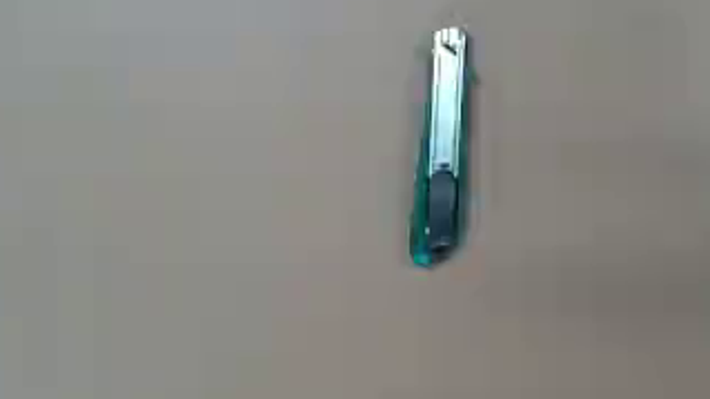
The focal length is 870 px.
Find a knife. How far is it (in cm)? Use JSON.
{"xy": [437, 146], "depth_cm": 61.9}
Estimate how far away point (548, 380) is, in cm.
65.9
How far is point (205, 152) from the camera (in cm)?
63.2
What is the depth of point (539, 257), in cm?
64.2
